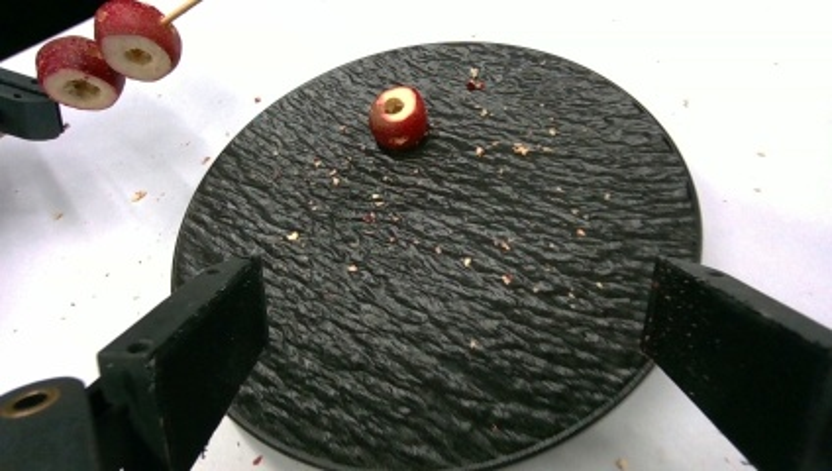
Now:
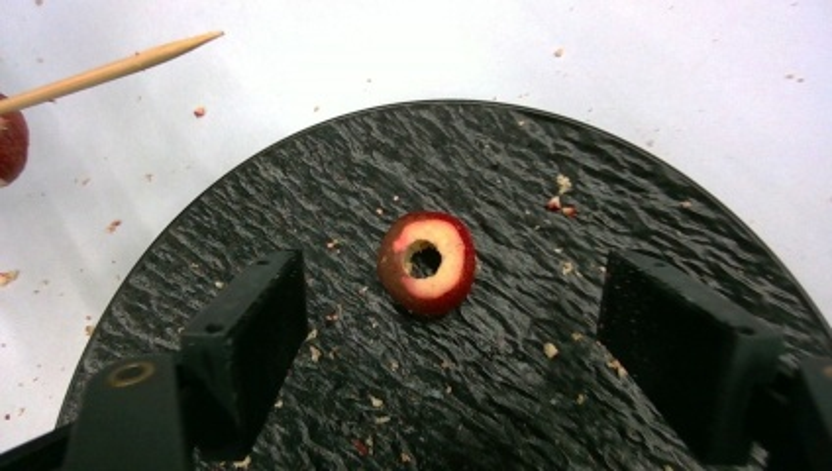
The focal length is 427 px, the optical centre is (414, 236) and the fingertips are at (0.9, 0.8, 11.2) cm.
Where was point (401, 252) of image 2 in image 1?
[380, 104]
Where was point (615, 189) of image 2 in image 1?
[503, 69]
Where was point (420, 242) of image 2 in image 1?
[391, 100]
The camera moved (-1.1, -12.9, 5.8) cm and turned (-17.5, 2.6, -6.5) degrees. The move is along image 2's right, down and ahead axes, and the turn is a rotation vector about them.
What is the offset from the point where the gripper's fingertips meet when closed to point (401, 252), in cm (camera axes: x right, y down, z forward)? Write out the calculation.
Match in image 1: (380, 104)
Lens distortion: small
Corrected for the turn = (380, 104) rotated by (17.5, -2.6, 6.5) degrees = (379, -65)
Shift in y = -65 − 252 = -317 px
Pixels from centre = -65 − 236 = -301 px
Depth = (focal length × move down − pixels from centre × move ahead) / shift = (427 × (-12.9) − (-301) × 5.8) / (-317) = (-5508.3 − (-1745.8)) / (-317) = -3762.5 / (-317) = 11.9 cm
Right of the camera = (x − centre x) × depth / focal length = (401 − 414) × 11.9 / 427 = -0.4 cm
Down from the camera = (y − centre y) × depth / focal length = (252 − 236) × 11.9 / 427 = 0.4 cm
Offset = (right, down, depth) − fingertips = (-0.4, 0.4, 11.9) − (0.9, 0.8, 11.2) = (-1.3, -0.4, 0.7) cm
Would closing now pinch that exact spot? maybe
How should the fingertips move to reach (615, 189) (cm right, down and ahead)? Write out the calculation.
Match in image 1: (503, 69)
Lens distortion: small
Corrected for the turn = (503, 69) rotated by (17.5, -2.6, 6.5) degrees = (528, -91)
Shift in y = -91 − 189 = -280 px
Pixels from centre = -91 − 236 = -327 px
Depth = (focal length × move down − pixels from centre × move ahead) / shift = (427 × (-12.9) − (-327) × 5.8) / (-280) = (-5508.3 − (-1896.6)) / (-280) = -3611.7 / (-280) = 12.9 cm
Right of the camera = (x − centre x) × depth / focal length = (615 − 414) × 12.9 / 427 = 6.1 cm
Down from the camera = (y − centre y) × depth / focal length = (189 − 236) × 12.9 / 427 = -1.4 cm
Offset = (right, down, depth) − fingertips = (6.1, -1.4, 12.9) − (0.9, 0.8, 11.2) = (5.2, -2.2, 1.7) cm
Would closing now pinch that exact spot? no
